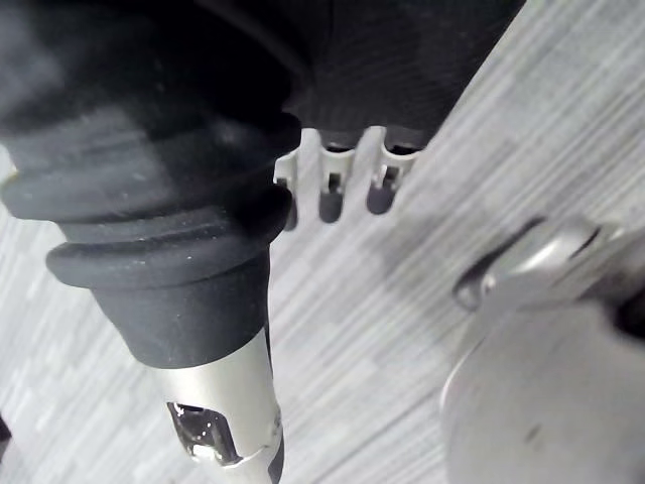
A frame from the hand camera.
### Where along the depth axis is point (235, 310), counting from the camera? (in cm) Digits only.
7.3

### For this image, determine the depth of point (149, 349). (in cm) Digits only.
7.2

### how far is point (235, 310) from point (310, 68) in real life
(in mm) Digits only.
57

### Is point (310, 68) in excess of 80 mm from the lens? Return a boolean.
False

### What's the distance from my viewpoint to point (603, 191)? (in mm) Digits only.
424

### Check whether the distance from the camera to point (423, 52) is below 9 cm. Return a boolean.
True

